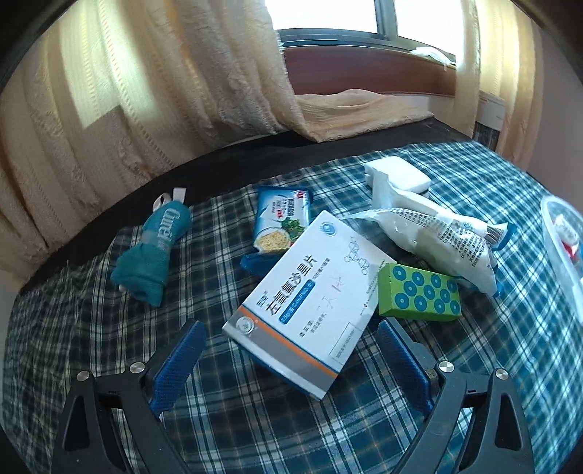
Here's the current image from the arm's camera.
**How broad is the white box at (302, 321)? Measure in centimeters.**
Side to side, the width of the white box at (302, 321) is about 6.2 centimeters.

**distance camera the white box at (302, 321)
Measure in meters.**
The white box at (302, 321) appears at a camera distance of 0.115 meters.

